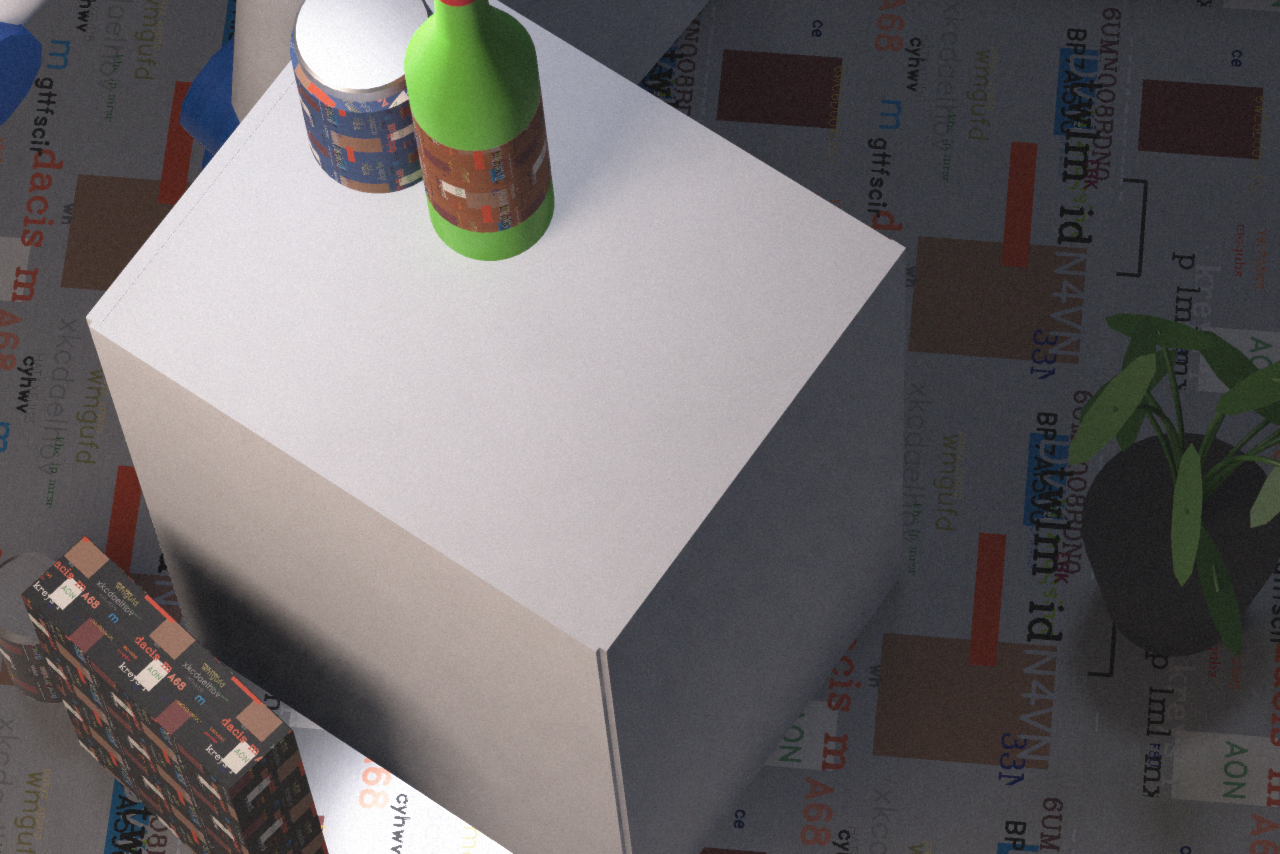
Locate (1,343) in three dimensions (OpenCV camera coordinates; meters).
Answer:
(-0.450, -0.059, 3.815)

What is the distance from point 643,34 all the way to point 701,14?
0.295ft

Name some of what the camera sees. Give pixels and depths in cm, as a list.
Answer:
- jar (358, 89): 313.7 cm

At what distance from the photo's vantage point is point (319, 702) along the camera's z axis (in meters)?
3.638

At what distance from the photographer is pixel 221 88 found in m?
3.731

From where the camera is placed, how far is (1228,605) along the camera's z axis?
3449 mm

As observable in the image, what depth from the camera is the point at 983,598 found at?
371.0 centimetres

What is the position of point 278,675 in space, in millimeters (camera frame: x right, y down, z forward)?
(-243, 167, 3646)

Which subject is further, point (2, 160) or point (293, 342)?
point (2, 160)

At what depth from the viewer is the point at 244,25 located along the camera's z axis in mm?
3626

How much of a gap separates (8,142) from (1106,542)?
86.0 centimetres

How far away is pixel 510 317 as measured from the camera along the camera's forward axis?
3225mm

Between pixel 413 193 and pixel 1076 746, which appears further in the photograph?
pixel 1076 746

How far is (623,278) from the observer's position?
3232 mm

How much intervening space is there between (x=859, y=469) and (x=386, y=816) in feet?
1.480

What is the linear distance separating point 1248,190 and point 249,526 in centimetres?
83.8

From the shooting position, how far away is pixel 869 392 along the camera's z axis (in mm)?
3351

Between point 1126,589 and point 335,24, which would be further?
point 1126,589
